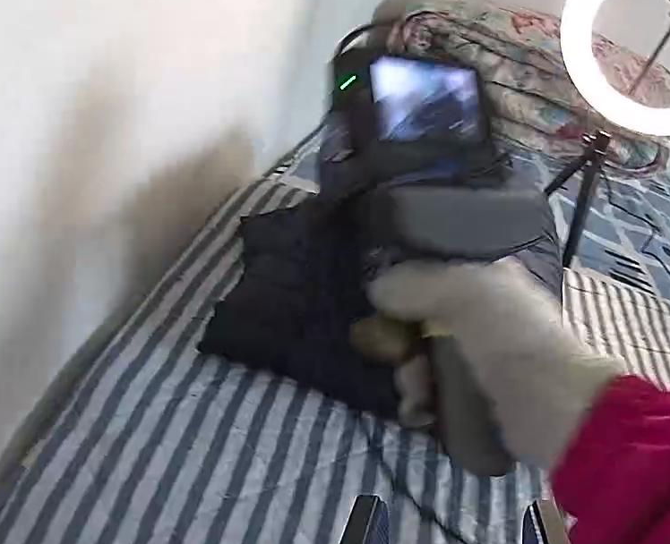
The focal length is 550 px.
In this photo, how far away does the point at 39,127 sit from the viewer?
326 mm

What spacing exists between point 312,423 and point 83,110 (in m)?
0.294

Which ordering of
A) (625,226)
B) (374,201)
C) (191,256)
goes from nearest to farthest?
(374,201) → (191,256) → (625,226)

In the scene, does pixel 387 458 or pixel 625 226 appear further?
pixel 625 226

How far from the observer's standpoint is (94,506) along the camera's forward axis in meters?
0.312

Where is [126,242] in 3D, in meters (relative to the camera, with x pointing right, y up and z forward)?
(-0.200, 0.034, 0.504)

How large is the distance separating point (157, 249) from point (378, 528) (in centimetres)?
51.6

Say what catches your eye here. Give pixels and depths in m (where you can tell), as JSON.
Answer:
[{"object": "black cable", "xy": [441, 517]}, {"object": "lit ring light", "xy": [660, 45]}, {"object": "jacket", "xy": [297, 311], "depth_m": 0.474}, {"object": "striped bed", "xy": [163, 490], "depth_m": 0.333}]

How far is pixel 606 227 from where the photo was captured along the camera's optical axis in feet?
3.226

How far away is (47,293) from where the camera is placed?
392 mm

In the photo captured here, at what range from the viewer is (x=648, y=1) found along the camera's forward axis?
1.331 m

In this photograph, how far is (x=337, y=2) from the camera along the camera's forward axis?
2.855 feet

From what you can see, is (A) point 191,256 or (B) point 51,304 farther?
(A) point 191,256

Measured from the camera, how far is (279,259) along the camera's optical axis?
1.819ft

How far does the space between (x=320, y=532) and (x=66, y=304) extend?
0.903ft

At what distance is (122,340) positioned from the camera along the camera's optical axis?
44.3 centimetres

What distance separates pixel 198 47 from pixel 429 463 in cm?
43.4

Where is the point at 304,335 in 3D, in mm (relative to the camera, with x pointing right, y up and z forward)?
(-26, -52, 453)
